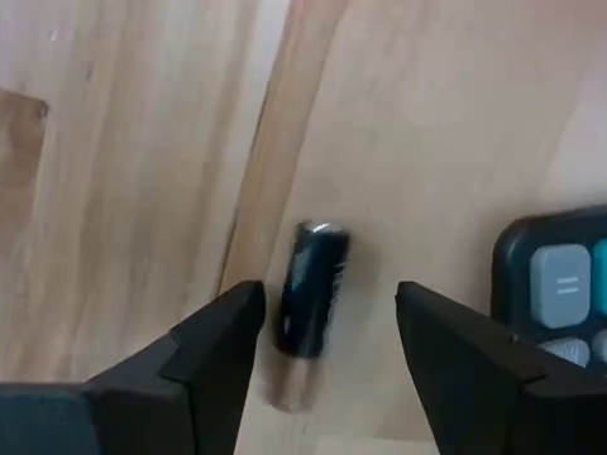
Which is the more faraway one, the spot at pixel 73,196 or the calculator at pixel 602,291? the calculator at pixel 602,291
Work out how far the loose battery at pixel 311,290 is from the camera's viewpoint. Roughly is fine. 10 centimetres
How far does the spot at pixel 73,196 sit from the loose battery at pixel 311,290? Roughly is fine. 6 centimetres
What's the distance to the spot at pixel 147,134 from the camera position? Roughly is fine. 9 centimetres
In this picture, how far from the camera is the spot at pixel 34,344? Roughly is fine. 9 centimetres
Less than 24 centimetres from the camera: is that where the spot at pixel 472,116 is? yes
